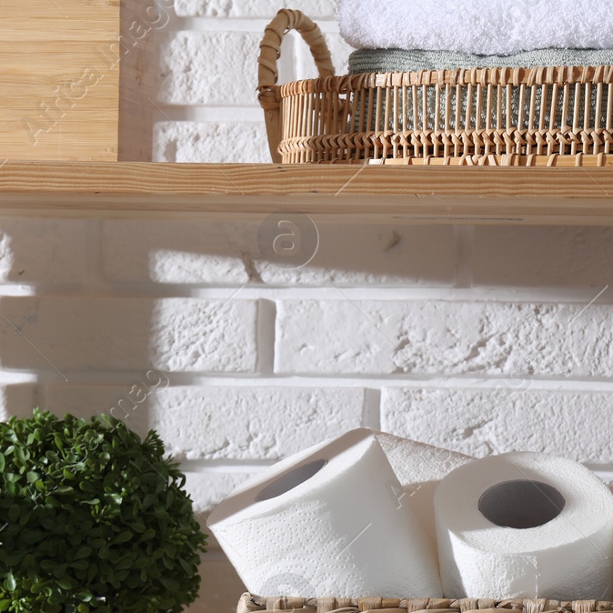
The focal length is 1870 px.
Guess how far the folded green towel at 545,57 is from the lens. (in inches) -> About 41.5 in from the camera.
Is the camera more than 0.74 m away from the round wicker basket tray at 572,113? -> yes
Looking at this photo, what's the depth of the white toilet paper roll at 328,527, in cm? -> It's about 103.5 cm away.
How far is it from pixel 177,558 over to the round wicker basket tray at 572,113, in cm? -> About 36.3 cm, straight-line.
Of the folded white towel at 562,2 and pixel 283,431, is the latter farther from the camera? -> yes
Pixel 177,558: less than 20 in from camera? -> no
